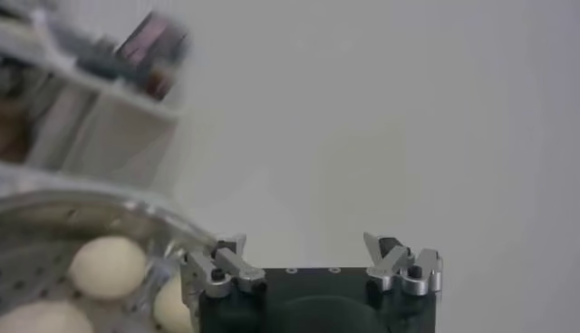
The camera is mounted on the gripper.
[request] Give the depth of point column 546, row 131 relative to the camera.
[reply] 39.8 centimeters or so.
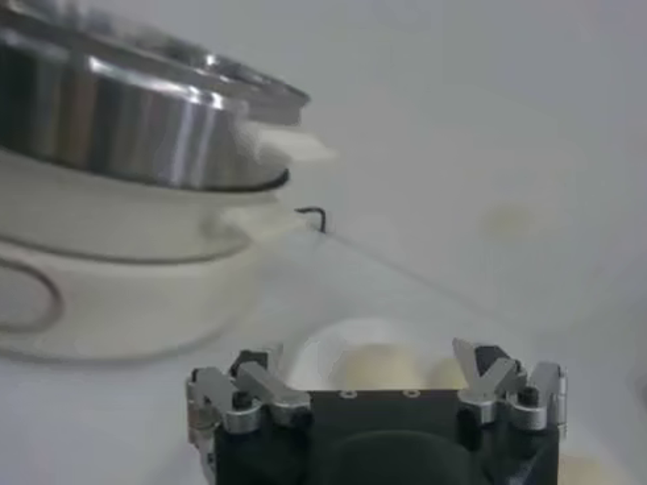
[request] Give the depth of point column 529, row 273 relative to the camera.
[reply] 61.3 centimeters or so.
